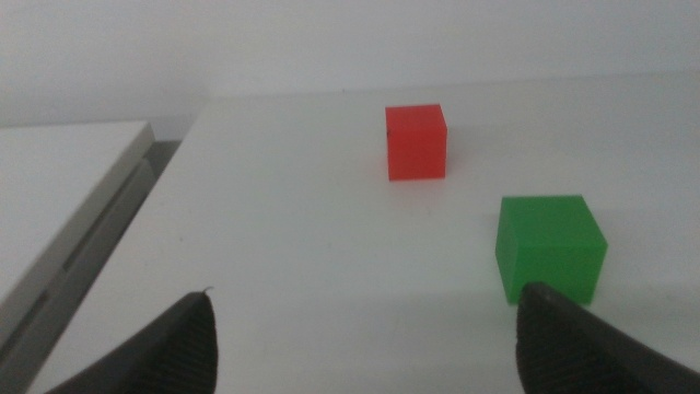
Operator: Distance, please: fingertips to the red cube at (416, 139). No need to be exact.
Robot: 31cm
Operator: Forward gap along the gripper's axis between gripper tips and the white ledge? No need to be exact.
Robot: 32cm
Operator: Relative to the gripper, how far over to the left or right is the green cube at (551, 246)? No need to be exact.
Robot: 11cm right
